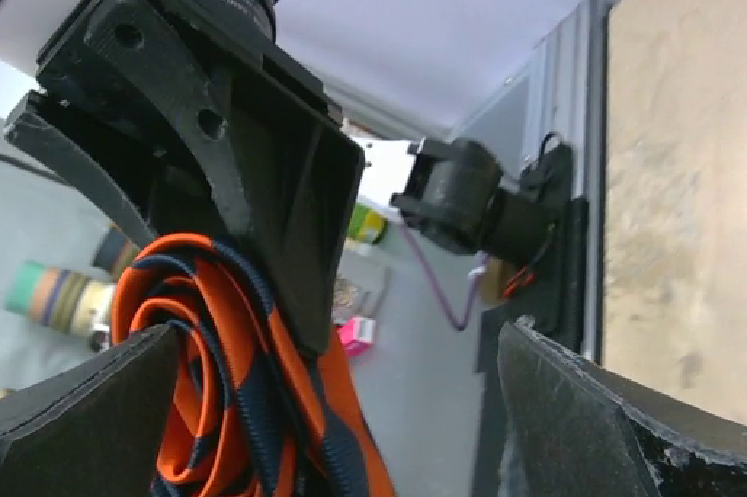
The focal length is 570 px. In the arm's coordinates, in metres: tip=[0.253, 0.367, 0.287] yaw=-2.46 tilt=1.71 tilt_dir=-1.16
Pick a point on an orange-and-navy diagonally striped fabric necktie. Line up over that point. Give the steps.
Orange-and-navy diagonally striped fabric necktie: pixel (266, 445)
Spot straight below the gripper: right of the picture
Offset right in the picture ≈ -0.022 m
Offset up in the picture ≈ -0.024 m
Picture right, in the arm's axes = (cos(yaw), sin(yaw)) = (cos(-2.46), sin(-2.46)) = (-0.777, -0.630)
Picture up, in the arm's axes = (-sin(yaw), cos(yaw)) = (0.630, -0.777)
Move = offset right * picture right + offset up * picture up = -0.022 * (-0.777, -0.630) + (-0.024) * (0.630, -0.777) = (0.002, 0.033) m
Goal = tip + move = (0.253, 0.367) + (0.002, 0.033) = (0.255, 0.400) m
Distance to move = sqrt(0.002^2 + 0.033^2) = 0.033 m
Lined up before moving (within 0.02 m)? 0.033 >= 0.02, so no
